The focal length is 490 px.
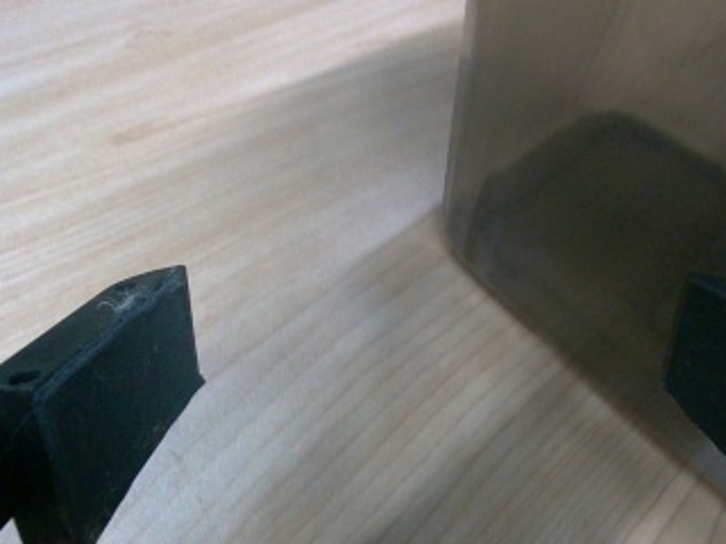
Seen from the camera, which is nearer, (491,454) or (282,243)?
(491,454)

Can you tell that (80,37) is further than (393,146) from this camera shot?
Yes

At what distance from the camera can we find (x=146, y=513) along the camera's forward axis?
0.397ft

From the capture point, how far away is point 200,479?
4.95 inches

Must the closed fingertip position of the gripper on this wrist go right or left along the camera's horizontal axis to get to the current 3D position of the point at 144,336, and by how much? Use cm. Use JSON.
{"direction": "left", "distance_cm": 4.6}

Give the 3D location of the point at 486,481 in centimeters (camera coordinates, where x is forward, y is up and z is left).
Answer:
(12.8, -5.5, -3.3)

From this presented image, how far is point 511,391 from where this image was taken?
141 millimetres

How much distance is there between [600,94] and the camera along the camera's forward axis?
0.094 meters

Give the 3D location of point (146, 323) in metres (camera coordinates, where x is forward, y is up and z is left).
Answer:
(0.074, -0.007, 0.032)

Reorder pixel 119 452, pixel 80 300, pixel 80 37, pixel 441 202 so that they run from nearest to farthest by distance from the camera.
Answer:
pixel 119 452 → pixel 80 300 → pixel 441 202 → pixel 80 37

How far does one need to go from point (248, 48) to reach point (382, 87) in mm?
66

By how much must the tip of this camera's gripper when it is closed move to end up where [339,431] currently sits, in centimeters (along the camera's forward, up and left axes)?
(2.0, -3.6, 2.1)

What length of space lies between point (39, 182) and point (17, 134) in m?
0.029

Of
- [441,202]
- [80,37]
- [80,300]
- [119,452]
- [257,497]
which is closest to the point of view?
[119,452]

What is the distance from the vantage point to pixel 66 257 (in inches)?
6.34

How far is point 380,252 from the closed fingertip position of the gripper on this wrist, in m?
0.056

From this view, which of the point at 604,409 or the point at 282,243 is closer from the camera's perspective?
the point at 604,409

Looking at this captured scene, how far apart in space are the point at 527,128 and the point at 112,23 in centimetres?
21.1

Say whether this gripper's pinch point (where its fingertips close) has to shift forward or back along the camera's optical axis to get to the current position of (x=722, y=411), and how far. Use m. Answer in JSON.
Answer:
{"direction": "back", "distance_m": 0.040}

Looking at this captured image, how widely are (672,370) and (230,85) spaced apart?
19.7 cm

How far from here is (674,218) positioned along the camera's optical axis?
91mm

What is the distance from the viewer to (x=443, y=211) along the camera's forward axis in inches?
6.90

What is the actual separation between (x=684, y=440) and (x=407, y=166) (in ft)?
0.417

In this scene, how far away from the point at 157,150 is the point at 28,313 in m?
0.074

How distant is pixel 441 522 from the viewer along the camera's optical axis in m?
0.122

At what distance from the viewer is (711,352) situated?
0.074m

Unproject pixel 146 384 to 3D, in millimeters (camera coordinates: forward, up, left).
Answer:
(73, -16, 32)
